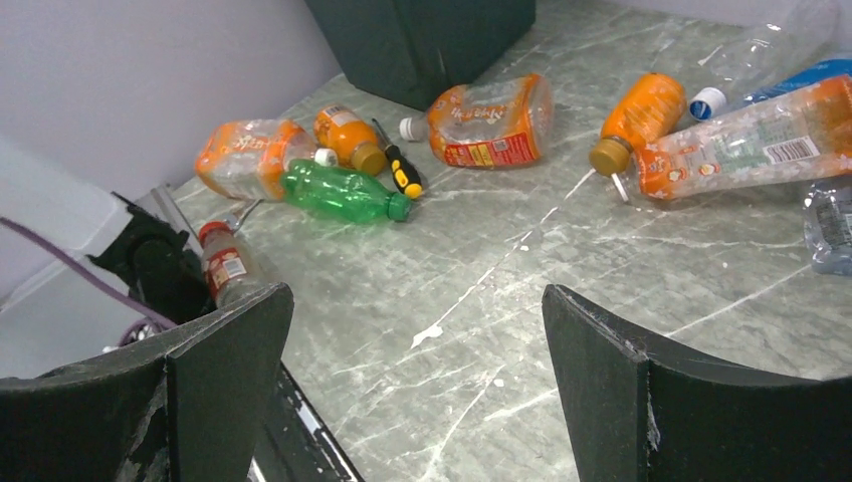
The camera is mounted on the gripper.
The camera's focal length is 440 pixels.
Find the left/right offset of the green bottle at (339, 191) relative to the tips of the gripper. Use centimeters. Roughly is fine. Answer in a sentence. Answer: The off-center distance of the green bottle at (339, 191) from the gripper centerline is 11 cm left.
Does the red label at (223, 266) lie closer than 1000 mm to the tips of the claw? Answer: yep
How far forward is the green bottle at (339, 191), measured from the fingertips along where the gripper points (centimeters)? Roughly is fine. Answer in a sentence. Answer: Along the gripper's pointing direction, the green bottle at (339, 191) lies ahead of the fingertips by 29 cm.
